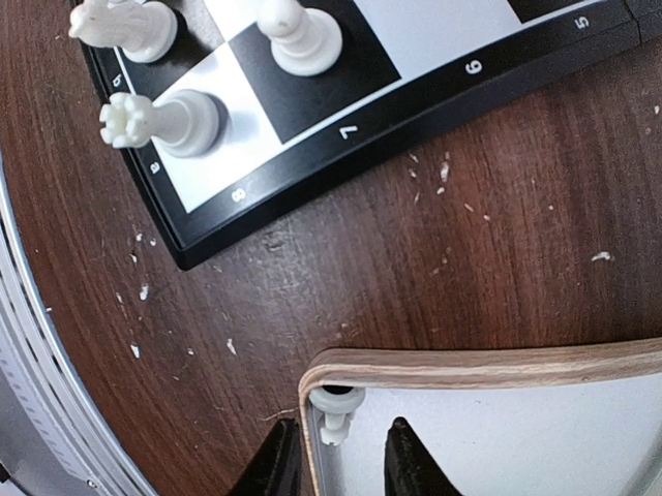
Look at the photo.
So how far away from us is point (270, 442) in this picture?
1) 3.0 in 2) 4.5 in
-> 1
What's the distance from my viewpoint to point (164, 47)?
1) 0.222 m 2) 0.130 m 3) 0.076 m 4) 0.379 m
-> 3
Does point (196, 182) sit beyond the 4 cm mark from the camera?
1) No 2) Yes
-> 2
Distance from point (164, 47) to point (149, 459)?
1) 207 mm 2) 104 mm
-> 1
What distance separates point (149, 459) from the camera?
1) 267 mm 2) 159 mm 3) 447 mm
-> 2
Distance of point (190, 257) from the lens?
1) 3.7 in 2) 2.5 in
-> 1
